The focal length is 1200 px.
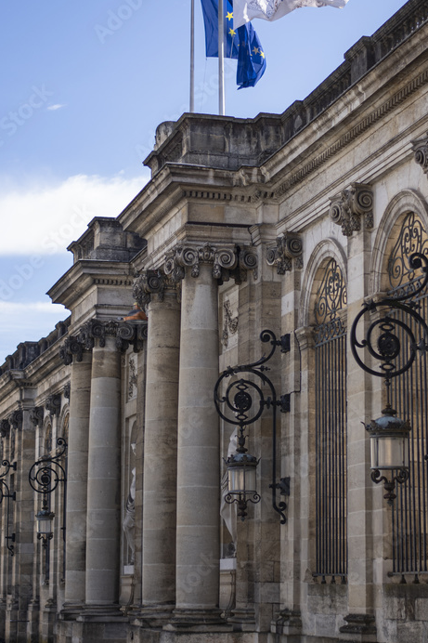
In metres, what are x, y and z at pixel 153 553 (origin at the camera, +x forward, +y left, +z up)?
(24.52, 1.22, -4.70)

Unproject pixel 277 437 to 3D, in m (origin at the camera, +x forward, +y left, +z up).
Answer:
(23.05, -1.21, -2.22)

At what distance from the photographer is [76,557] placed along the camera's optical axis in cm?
3248

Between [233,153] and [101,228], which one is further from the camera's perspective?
[101,228]

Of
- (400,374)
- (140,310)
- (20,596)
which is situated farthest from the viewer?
(20,596)

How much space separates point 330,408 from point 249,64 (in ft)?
29.9

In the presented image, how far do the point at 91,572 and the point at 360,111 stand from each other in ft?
52.0

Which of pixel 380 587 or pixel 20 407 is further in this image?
pixel 20 407

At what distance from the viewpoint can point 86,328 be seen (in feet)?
104

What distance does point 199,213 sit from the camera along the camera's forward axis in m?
24.1

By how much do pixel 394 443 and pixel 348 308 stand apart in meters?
4.38

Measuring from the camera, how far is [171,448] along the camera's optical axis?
24854 mm

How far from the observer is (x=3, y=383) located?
53533 millimetres

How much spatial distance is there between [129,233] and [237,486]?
41.5 feet

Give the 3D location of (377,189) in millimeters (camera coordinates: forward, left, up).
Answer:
(19945, -2724, 2205)

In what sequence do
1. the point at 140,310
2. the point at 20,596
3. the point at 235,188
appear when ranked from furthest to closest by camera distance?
the point at 20,596 → the point at 140,310 → the point at 235,188

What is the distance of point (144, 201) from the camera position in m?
25.6

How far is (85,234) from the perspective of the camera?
110ft

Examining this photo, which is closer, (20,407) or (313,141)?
(313,141)

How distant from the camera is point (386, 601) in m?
18.5

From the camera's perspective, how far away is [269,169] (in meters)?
23.4

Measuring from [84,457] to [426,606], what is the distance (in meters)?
17.2

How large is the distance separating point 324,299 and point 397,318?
3194 millimetres
